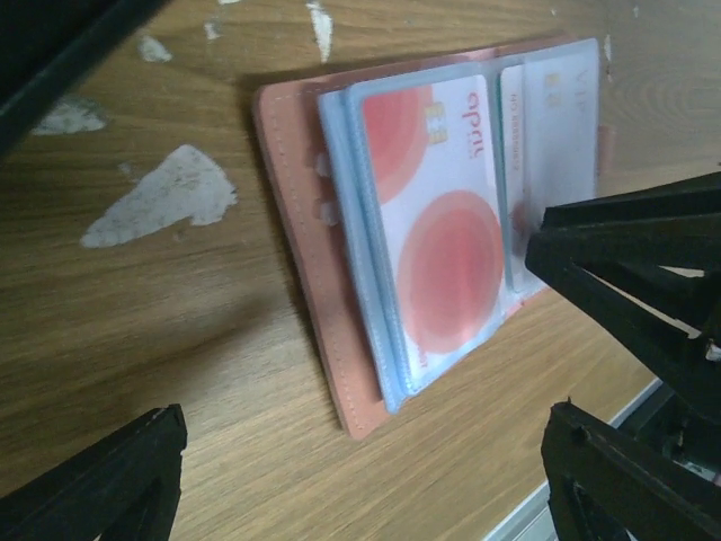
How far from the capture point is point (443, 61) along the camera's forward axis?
141mm

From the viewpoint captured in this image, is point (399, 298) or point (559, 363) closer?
point (399, 298)

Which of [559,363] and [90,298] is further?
[559,363]

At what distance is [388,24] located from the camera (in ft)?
0.424

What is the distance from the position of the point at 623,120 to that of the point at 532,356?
13.8 centimetres

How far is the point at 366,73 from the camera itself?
124mm

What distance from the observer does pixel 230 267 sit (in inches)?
4.32

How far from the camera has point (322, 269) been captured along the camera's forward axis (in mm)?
121

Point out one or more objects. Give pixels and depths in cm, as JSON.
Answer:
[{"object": "card holder", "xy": [293, 225], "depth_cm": 11.3}]

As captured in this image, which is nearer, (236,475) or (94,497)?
(94,497)

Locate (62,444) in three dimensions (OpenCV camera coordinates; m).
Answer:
(-0.063, 0.036, 0.092)

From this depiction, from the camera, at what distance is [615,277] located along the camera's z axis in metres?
0.174

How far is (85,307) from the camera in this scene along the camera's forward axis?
3.59 inches

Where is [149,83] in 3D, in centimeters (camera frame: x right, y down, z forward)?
(-4.4, -4.1, 9.3)

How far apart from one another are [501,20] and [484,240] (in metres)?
0.083

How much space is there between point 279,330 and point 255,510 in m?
0.052

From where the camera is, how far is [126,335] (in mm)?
97
